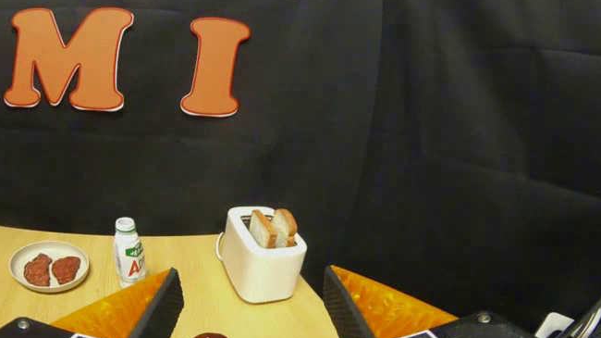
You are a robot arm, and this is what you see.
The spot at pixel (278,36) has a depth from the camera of 79 cm.
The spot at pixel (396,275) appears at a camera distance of 84 cm.
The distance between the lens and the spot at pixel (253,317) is 51 cm.
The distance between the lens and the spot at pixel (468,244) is 69 cm.
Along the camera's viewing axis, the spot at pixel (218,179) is 84 cm out.
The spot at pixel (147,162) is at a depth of 73 cm.
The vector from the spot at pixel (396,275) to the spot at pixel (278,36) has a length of 88 cm.
